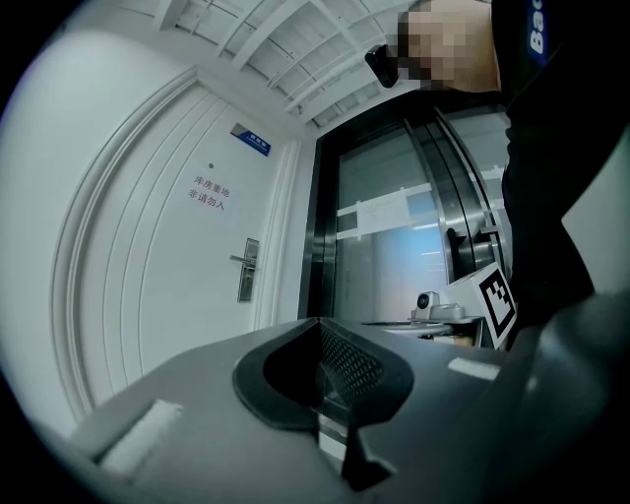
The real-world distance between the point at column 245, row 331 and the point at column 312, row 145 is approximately 168.8 cm.
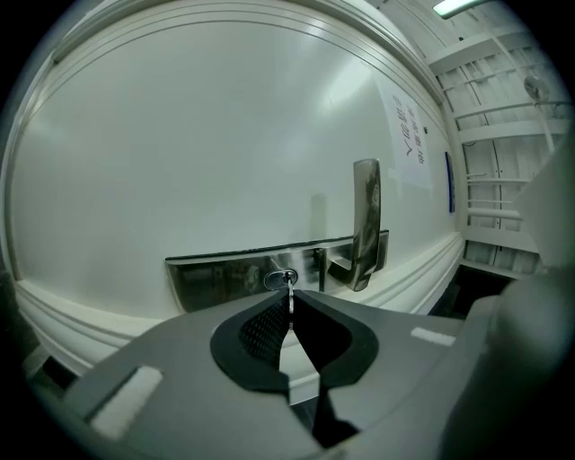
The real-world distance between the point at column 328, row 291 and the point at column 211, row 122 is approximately 24.4 cm.
